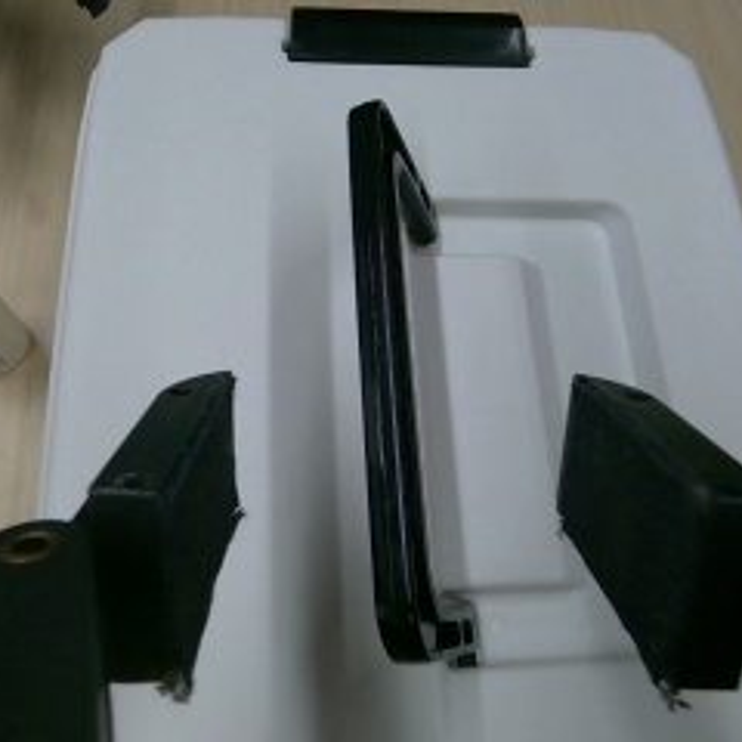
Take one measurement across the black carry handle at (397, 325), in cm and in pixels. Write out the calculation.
True size: about 11.1 cm
Edges: (375, 102), (430, 659)
Size in the image = sqrt((430 - 375)^2 + (659 - 102)^2) = 560 px
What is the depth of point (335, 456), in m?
0.15
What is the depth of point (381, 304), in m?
0.13
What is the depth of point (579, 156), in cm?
18.8
